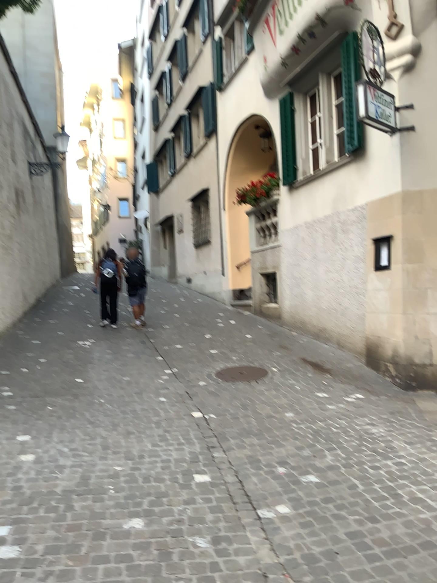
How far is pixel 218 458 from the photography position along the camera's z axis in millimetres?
3621

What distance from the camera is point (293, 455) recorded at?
3633mm

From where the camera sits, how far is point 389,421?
14.1 ft

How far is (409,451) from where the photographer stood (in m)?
3.61

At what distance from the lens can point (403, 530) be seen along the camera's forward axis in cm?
253

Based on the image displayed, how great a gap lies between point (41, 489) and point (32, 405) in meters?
1.98

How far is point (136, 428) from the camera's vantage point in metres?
4.23

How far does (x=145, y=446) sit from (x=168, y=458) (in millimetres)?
293

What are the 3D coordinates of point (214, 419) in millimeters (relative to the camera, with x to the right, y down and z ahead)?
(-34, 1251, 4516)

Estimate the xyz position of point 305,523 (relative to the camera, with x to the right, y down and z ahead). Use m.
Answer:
(0.48, 1.31, 2.66)

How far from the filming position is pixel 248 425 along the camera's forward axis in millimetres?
4324

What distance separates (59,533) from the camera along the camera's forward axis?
100 inches

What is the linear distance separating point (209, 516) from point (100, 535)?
613 millimetres

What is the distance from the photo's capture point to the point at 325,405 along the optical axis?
15.8ft

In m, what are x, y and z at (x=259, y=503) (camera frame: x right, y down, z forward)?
(0.25, 1.32, 2.92)
